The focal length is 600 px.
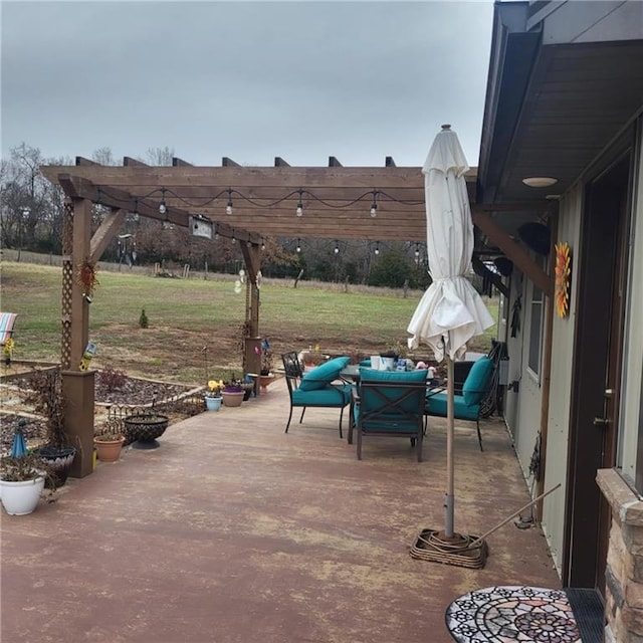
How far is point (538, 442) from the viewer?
4.14 meters

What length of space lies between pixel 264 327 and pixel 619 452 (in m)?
14.9

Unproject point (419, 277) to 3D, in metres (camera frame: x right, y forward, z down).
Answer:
(3.94, 24.03, -1.76)

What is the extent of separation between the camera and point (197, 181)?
5.29 m

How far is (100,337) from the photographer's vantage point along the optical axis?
1363 centimetres

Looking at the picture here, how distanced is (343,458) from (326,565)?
7.45 feet

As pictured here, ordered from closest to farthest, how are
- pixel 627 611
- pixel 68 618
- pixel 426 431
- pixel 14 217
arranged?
pixel 627 611 < pixel 68 618 < pixel 426 431 < pixel 14 217

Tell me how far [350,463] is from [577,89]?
4077mm

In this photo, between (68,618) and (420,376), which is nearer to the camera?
(68,618)

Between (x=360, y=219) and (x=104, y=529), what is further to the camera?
(x=360, y=219)

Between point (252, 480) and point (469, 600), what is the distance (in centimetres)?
225

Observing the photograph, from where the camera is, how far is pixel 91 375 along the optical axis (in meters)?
4.91

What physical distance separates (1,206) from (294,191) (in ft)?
92.3

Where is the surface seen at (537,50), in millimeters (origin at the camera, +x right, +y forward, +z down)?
(612, 1698, -769)

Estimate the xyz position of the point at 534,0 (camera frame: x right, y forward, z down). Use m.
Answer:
(0.60, 1.67, -0.90)

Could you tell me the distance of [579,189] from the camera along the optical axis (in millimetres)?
3283

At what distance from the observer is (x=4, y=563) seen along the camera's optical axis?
10.6 feet

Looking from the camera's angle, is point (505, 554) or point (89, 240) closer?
point (505, 554)

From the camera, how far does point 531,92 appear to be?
2010 millimetres

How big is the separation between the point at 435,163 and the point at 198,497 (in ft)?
9.33

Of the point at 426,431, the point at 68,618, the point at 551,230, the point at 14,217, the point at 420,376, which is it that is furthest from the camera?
the point at 14,217

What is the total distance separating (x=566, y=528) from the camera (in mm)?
3156

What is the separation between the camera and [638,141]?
2.13 m
